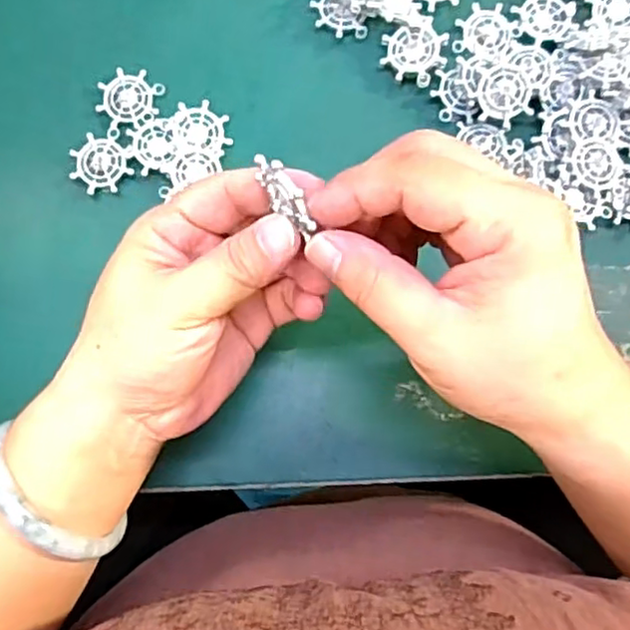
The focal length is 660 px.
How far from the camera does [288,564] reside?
1.039 ft

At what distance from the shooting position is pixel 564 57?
13.36 inches

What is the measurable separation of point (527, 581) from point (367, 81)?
25.0 cm

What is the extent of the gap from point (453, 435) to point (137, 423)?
149 mm

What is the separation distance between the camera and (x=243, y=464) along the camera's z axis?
0.31 metres

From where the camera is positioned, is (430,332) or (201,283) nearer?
(430,332)

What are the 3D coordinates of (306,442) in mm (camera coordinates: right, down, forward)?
(-5, 62, 316)

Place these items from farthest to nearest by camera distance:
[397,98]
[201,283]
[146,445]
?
[397,98]
[146,445]
[201,283]

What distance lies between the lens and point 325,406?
1.047 feet

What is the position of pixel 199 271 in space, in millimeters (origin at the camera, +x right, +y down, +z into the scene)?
(-41, -15, 235)

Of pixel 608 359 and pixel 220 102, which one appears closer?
pixel 608 359

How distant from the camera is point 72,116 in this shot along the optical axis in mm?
348

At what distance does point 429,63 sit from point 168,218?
0.17 m

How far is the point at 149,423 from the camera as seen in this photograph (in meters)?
0.25

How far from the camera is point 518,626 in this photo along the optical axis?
210mm

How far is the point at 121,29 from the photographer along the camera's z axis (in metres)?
0.36

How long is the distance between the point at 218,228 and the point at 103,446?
0.09 m

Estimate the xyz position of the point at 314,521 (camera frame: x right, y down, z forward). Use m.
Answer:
(-0.001, 0.114, 0.357)

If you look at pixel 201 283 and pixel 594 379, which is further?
pixel 201 283

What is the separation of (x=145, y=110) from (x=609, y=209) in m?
0.24

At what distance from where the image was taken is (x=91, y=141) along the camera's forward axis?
34.3 centimetres

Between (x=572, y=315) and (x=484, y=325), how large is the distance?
0.03 metres

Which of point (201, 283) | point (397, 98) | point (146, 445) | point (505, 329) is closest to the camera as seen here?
point (505, 329)
